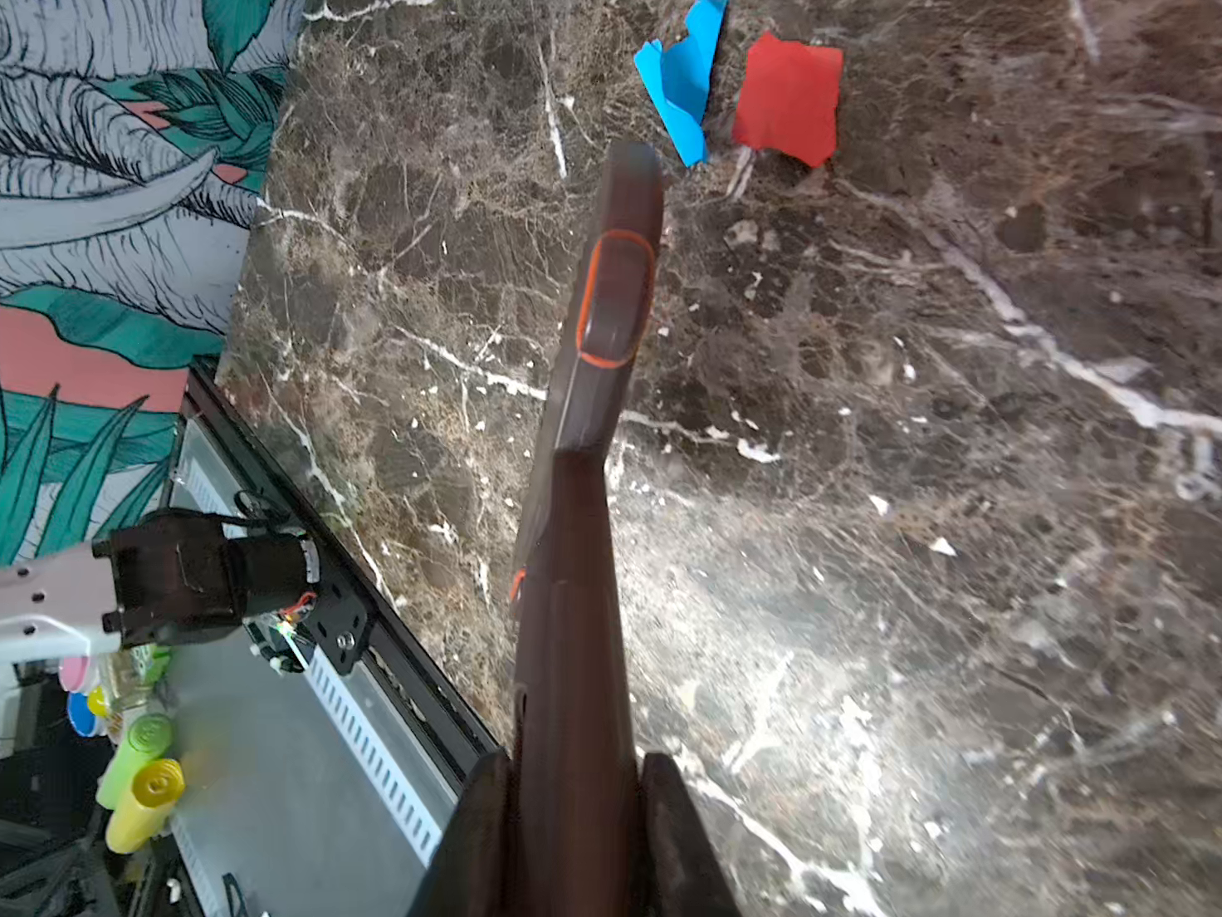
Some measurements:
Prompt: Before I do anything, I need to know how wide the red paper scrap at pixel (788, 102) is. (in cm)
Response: 4.8 centimetres

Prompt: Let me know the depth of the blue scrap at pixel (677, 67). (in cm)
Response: 29.3 centimetres

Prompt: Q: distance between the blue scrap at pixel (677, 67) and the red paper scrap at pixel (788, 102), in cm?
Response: 6.5 centimetres

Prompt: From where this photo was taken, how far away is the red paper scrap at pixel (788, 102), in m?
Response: 0.265 metres

